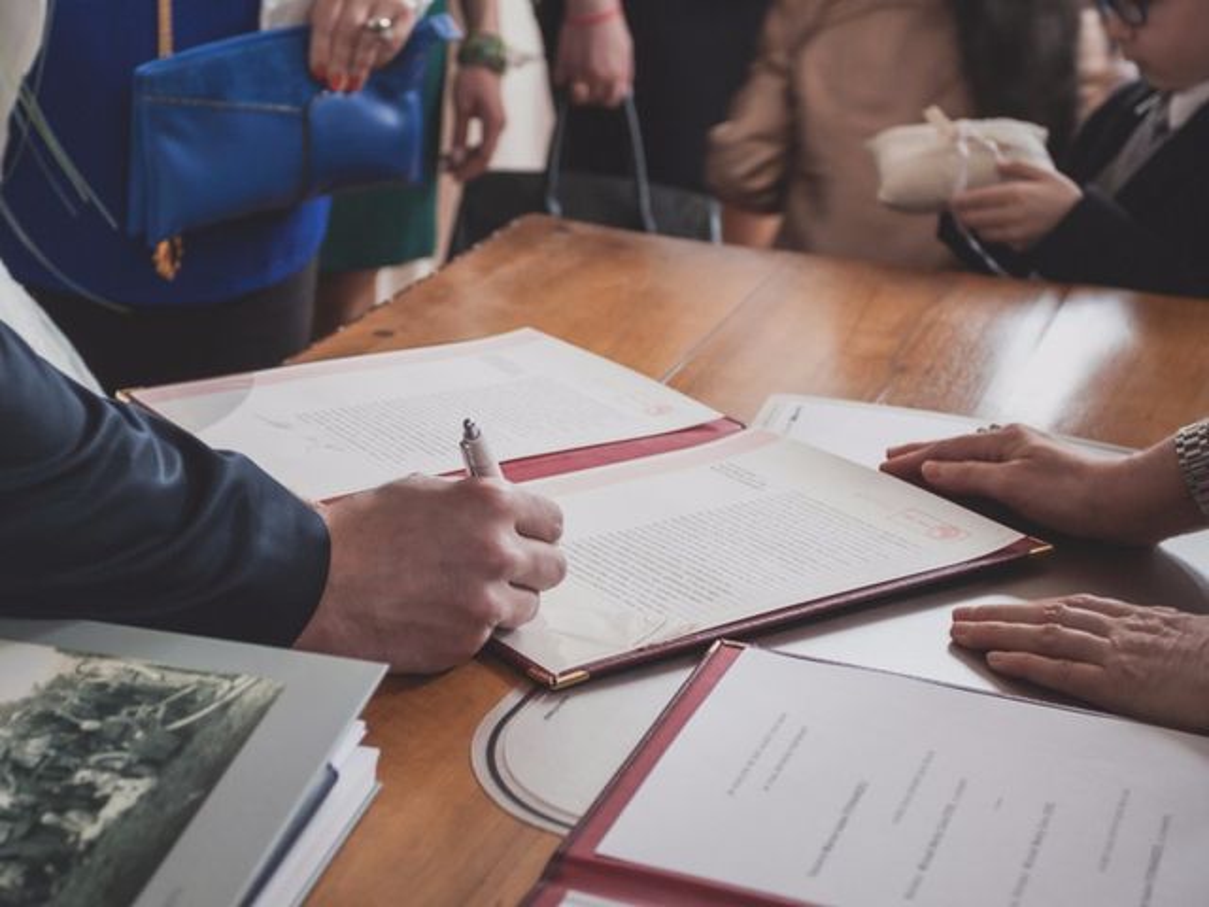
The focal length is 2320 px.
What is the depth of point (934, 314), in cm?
157.4
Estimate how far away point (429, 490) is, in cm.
110.0
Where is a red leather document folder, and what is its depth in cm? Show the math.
Pixel: (560, 397)
Edges: (129, 397), (1043, 548)
Size in pixels = √((1043 − 129)² + (548 − 397)²) = 926 px
Real size ≈ 52.1 cm
Depth = focal length × real size ÷ size in pixels = 2320 × 52.1 ÷ 926 = 130.5 cm
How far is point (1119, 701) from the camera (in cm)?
103.8
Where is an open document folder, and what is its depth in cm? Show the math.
Pixel: (618, 488)
Edges: (142, 390), (1041, 548)
Size in pixels = √((1041 − 142)² + (548 − 390)²) = 913 px
Real size ≈ 48.3 cm
Depth = focal length × real size ÷ size in pixels = 2320 × 48.3 ÷ 913 = 122.7 cm
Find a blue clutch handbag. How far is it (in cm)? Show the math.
Pixel: (267, 129)
Edges: (131, 159), (459, 34)
Size in pixels = √((459 − 131)² + (159 − 34)²) = 351 px
Real size ≈ 23.9 cm
Depth = focal length × real size ÷ size in pixels = 2320 × 23.9 ÷ 351 = 158.0 cm
